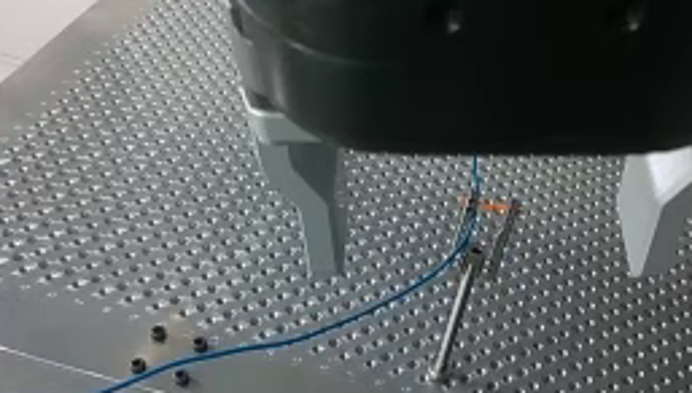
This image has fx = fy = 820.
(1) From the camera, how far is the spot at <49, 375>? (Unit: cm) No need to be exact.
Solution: 55 centimeters
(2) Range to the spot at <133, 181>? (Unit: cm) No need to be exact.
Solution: 71 centimeters
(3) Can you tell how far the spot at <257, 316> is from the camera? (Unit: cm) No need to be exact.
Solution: 61 centimeters
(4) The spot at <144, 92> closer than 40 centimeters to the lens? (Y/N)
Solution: N
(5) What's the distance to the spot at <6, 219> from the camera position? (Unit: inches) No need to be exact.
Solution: 26 inches
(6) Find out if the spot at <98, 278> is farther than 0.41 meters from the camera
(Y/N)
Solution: Y
